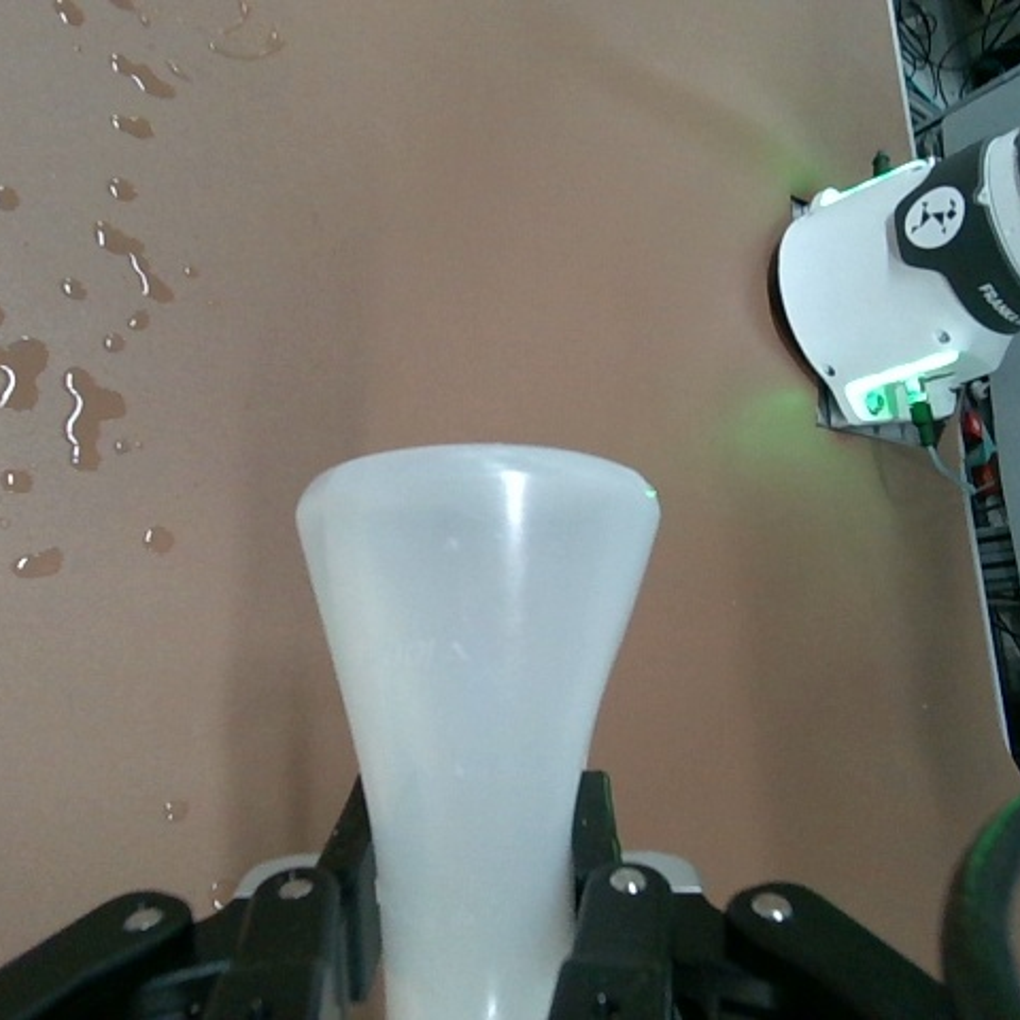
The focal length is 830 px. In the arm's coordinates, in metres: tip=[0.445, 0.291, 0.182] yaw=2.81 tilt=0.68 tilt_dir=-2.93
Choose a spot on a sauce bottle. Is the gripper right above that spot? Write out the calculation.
Sauce bottle: at (477, 638)
Spot straight below the gripper: (226, 757)
Offset right in the image ≈ -0.024 m (as if seen from straight overhead; perspective puts the point's pixel right of the landing spot)
Offset up in the image ≈ 0.032 m
Image right, in the arm's axes = (cos(yaw), sin(yaw)) = (cos(2.81), sin(2.81)) = (-0.946, 0.326)
Image up, in the arm's axes = (-sin(yaw), cos(yaw)) = (-0.326, -0.946)
Move = offset right × image right + offset up × image up = -0.024 × (-0.946, 0.326) + 0.032 × (-0.326, -0.946) = (0.012, -0.038) m
Target = tip + move = (0.445, 0.291) + (0.012, -0.038) = (0.457, 0.253) m
Length of the move = √(0.012² + (-0.038)²) = 0.040 m
Lined up (within 0.02 m)? 0.040 ≥ 0.02, so no
